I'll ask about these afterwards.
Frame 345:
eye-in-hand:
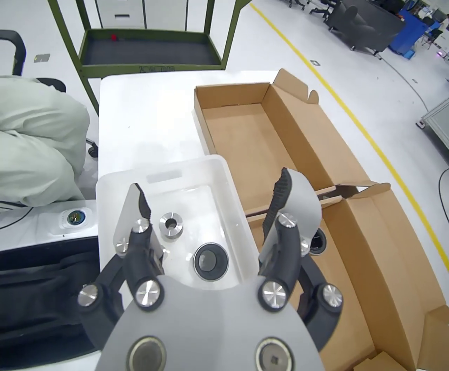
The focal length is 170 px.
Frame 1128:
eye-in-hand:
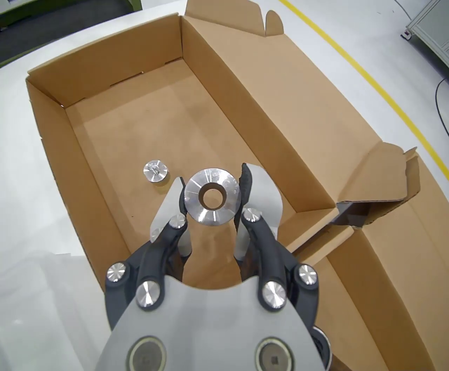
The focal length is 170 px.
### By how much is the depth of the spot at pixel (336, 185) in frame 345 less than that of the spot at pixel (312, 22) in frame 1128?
1.022 metres

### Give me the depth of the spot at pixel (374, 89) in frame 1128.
1.177 metres

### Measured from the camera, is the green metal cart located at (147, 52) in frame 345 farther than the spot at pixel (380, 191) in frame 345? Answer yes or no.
yes

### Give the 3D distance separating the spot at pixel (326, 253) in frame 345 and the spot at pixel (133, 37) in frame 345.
1.273 metres

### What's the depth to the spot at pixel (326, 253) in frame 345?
0.334 metres

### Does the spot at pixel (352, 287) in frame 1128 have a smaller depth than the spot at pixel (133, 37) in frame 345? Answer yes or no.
yes

